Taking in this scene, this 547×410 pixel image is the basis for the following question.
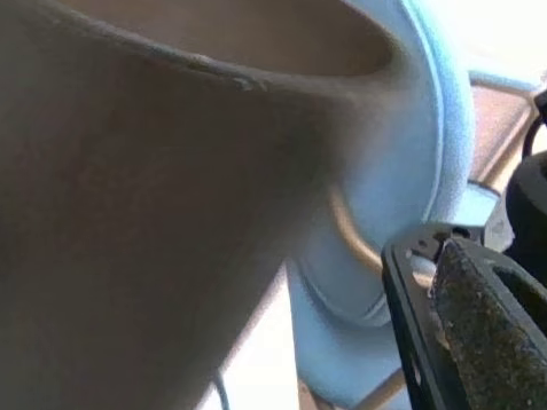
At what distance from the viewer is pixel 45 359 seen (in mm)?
115

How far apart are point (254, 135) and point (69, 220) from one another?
2.8cm

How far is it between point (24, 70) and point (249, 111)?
29 millimetres

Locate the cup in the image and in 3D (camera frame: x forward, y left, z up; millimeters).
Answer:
(91,251), at (105, 26, -6)

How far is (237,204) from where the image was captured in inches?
4.18

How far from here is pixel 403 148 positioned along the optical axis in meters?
0.723

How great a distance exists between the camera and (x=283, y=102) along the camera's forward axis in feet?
0.322

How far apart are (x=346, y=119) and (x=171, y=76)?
2.6 centimetres

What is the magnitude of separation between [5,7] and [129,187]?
28 mm

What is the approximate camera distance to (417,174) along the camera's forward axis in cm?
71.1

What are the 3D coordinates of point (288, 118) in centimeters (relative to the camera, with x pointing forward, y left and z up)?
(10.0, -0.1, 1.1)

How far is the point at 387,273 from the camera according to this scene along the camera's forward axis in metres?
0.499

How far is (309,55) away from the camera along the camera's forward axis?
0.144 metres

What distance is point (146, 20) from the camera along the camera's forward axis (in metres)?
0.151

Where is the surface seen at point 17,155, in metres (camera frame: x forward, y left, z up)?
(0.099, 0.035, 0.007)
